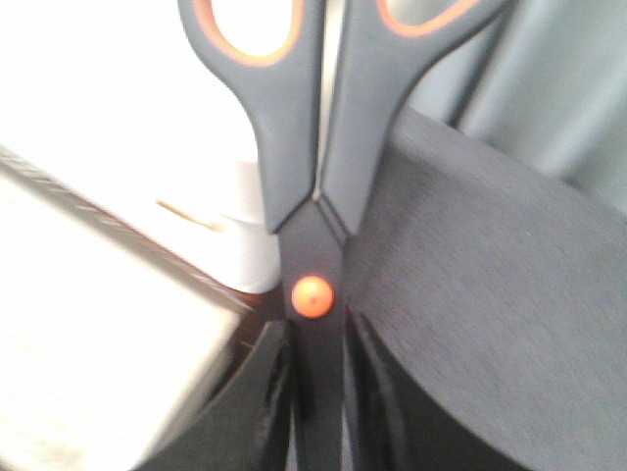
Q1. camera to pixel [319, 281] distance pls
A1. 115 millimeters or so.

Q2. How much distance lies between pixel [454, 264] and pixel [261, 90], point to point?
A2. Approximately 323 millimeters.

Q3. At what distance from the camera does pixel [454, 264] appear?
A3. 394 millimeters, roughly.

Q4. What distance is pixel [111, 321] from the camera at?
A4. Close to 316 millimeters.

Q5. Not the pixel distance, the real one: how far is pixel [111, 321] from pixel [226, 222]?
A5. Roughly 132 millimeters in a straight line.

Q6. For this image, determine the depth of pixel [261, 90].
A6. Roughly 104 millimeters.

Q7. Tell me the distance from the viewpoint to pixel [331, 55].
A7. Depth: 107 millimeters.

